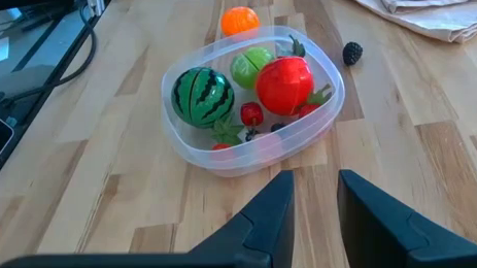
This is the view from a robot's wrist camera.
### How far does the dark berry at (350, 54) sit from the gripper fingertips?
29.9 centimeters.

